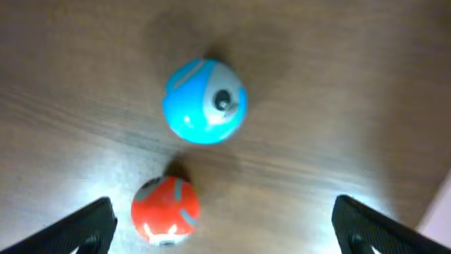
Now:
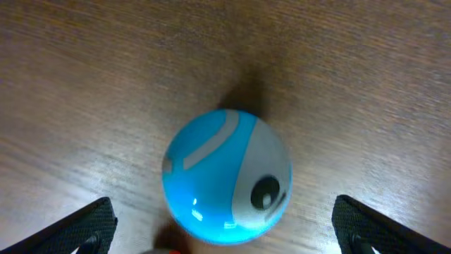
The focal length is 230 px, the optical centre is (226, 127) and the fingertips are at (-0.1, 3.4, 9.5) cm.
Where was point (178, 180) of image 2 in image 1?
[173, 98]
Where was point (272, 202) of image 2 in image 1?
[227, 104]
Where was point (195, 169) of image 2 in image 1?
[179, 89]
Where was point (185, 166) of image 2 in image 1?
[174, 88]
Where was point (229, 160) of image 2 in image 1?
[200, 81]
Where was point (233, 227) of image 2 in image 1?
[207, 125]
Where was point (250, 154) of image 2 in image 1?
[213, 77]
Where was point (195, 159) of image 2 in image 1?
[179, 83]
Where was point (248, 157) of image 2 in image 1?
[212, 79]
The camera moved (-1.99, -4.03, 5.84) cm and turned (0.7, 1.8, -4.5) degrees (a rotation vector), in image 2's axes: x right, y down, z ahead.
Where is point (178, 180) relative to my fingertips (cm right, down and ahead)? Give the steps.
Same point in image 1: (173, 98)
Lens distortion: small
With the camera's turn undone = (173, 98) rotated by (-0.7, -1.8, 4.5) degrees = (168, 96)
Disparity in y = 96 − 180 = -84 px
Pixels from centre = 96 − 127 = -31 px
Depth = (focal length × move down − pixels from centre × move ahead) ÷ disparity = (230 × (-4.03) − (-31) × 5.84) ÷ (-84) = (-926.9 − (-181.04)) ÷ (-84) = -745.86 ÷ (-84) = 8.9 cm
Right of the camera = (x − centre x) × depth ÷ focal length = (178 − 226) × 8.9 ÷ 230 = -1.9 cm
Down from the camera = (y − centre y) × depth ÷ focal length = (180 − 127) × 8.9 ÷ 230 = 2.1 cm
From the fingertips = (right, down, depth) − fingertips = (-1.9, 2.1, 8.9) − (-0.1, 3.4, 9.5) = (-1.8, -1.3, -0.6) cm
Between the fingers? maybe
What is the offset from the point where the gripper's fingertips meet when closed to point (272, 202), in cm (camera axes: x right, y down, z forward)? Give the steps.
Same point in image 1: (227, 104)
Lens distortion: small
With the camera's turn undone = (227, 104) rotated by (-0.7, -1.8, 4.5) degrees = (221, 107)
Disparity in y = 107 − 202 = -95 px
Pixels from centre = 107 − 127 = -20 px
Depth = (focal length × move down − pixels from centre × move ahead) ÷ disparity = (230 × (-4.03) − (-20) × 5.84) ÷ (-95) = (-926.9 − (-116.8)) ÷ (-95) = -810.1 ÷ (-95) = 8.5 cm
Right of the camera = (x − centre x) × depth ÷ focal length = (272 − 226) × 8.5 ÷ 230 = 1.7 cm
Down from the camera = (y − centre y) × depth ÷ focal length = (202 − 127) × 8.5 ÷ 230 = 2.8 cm
From the fingertips = (right, down, depth) − fingertips = (1.7, 2.8, 8.5) − (-0.1, 3.4, 9.5) = (1.8, -0.6, -1.0) cm
Between the fingers? yes
